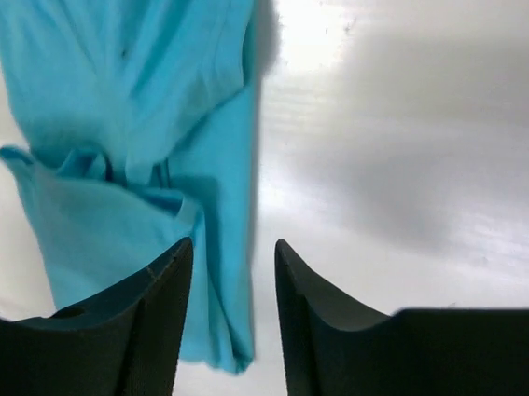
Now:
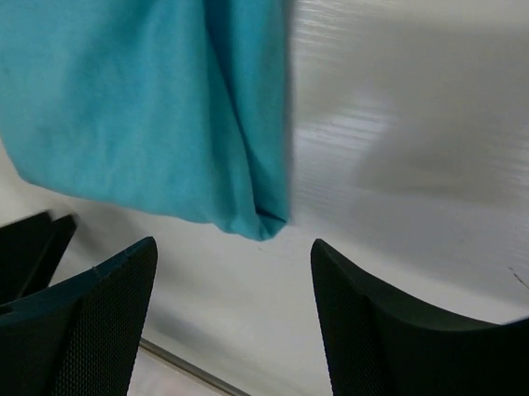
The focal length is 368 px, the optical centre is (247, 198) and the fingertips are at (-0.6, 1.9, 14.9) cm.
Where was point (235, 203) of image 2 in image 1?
[221, 352]
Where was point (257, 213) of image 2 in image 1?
[234, 357]
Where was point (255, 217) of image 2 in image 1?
[233, 359]
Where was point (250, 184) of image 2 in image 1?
[229, 340]
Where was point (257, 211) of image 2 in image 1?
[234, 356]
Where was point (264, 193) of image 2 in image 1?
[238, 344]
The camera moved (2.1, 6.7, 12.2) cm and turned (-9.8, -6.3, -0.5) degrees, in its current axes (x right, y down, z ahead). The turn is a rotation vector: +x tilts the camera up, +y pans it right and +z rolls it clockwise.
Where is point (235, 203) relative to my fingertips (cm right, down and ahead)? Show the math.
Same point in image 1: (221, 352)
Lens distortion: small
Without the rotation = (221, 352) rotated by (9.8, 6.3, 0.5) degrees = (261, 282)
Shift in y = 282 - 203 = 79 px
Pixels from centre = 282 - 198 = 84 px
Depth = (focal length * move down - pixels from centre * move ahead) / shift = (368 * 6.7 - 84 * 12.2) / 79 = (2465.6 - 1024.8) / 79 = 1440.8 / 79 = 18.2 cm
Right of the camera = (x - centre x) * depth / focal length = (235 - 247) * 18.2 / 368 = -0.6 cm
Down from the camera = (y - centre y) * depth / focal length = (203 - 198) * 18.2 / 368 = 0.2 cm
Offset = (right, down, depth) - fingertips = (-0.6, 0.2, 18.2) - (-0.6, 1.9, 14.9) = (0.0, -1.7, 3.3) cm
Is that point where the fingertips would close? no
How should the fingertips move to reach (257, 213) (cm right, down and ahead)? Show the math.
Same point in image 1: (234, 357)
Lens distortion: small
Without the rotation = (234, 357) rotated by (9.8, 6.3, 0.5) degrees = (273, 287)
Shift in y = 287 - 213 = 74 px
Pixels from centre = 287 - 198 = 89 px
Depth = (focal length * move down - pixels from centre * move ahead) / shift = (368 * 6.7 - 89 * 12.2) / 74 = (2465.6 - 1085.8) / 74 = 1379.8 / 74 = 18.6 cm
Right of the camera = (x - centre x) * depth / focal length = (257 - 247) * 18.6 / 368 = 0.5 cm
Down from the camera = (y - centre y) * depth / focal length = (213 - 198) * 18.6 / 368 = 0.8 cm
Offset = (right, down, depth) - fingertips = (0.5, 0.8, 18.6) - (-0.6, 1.9, 14.9) = (1.1, -1.1, 3.7) cm
Is that point where the fingertips would close? no
